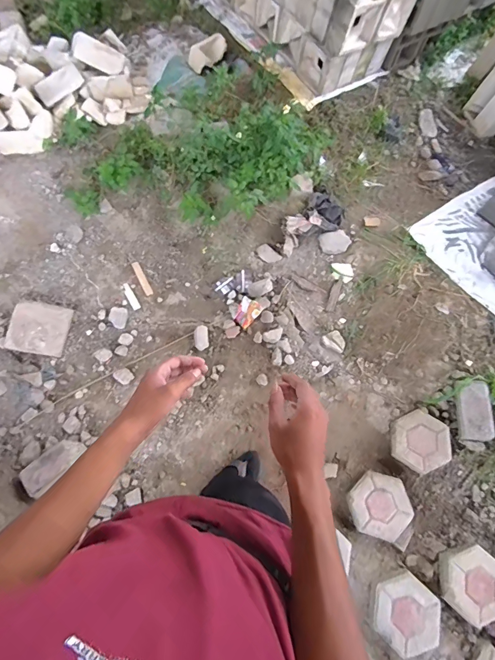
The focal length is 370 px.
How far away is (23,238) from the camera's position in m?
1.476

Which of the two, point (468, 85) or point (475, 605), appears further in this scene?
point (468, 85)

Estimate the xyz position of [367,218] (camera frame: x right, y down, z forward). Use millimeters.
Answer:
(546, -507, 1636)

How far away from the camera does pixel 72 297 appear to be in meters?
1.524

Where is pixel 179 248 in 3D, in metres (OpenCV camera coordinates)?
(-0.313, -0.374, 1.663)

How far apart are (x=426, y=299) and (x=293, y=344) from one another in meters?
0.586

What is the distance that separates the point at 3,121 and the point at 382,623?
89.74 inches

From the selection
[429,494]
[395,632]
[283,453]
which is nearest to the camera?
[283,453]

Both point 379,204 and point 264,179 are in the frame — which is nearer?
point 264,179

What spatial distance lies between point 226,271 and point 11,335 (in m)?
0.886

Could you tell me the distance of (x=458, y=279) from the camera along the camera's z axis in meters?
1.556

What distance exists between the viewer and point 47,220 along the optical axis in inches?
59.55

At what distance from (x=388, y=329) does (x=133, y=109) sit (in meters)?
1.533

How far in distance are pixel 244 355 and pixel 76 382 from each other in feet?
2.214

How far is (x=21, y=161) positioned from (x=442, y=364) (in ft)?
6.339

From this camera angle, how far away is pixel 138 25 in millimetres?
1909

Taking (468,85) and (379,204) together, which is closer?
(379,204)

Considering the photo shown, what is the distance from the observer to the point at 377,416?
1.447 metres

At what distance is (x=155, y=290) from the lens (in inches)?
63.46

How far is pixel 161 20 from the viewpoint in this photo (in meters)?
1.953

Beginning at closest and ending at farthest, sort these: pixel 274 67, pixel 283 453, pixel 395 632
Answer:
pixel 283 453 → pixel 395 632 → pixel 274 67

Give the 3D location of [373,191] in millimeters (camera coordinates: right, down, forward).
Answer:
(601, -661, 1709)

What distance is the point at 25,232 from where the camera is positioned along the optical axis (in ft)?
4.859
